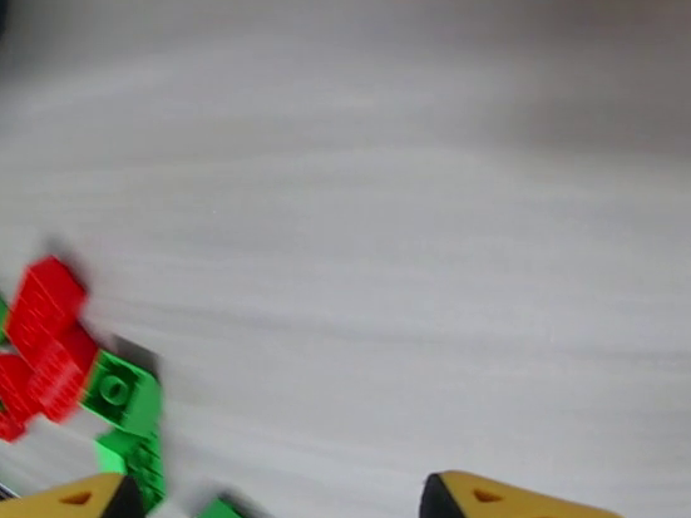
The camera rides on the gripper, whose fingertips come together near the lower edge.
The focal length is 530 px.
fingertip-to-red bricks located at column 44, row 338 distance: 21.6 cm
